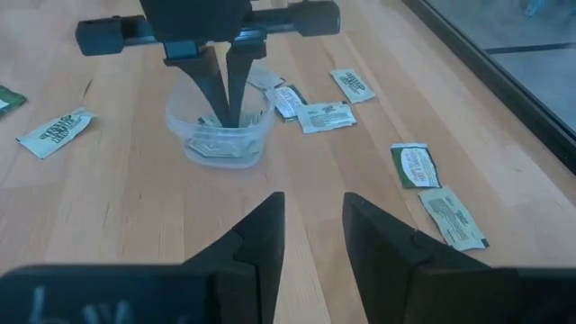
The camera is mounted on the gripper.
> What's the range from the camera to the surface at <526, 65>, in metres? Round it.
2.02
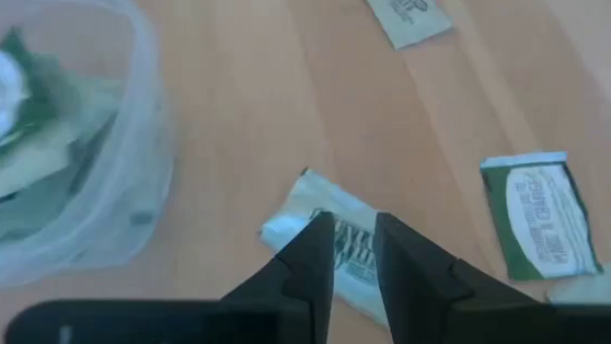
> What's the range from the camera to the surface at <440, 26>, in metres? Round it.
0.18
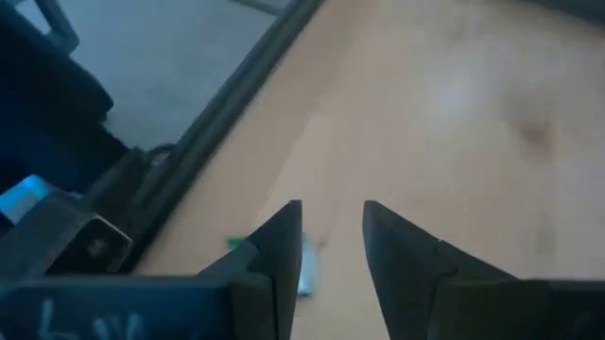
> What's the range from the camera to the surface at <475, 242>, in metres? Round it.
0.20
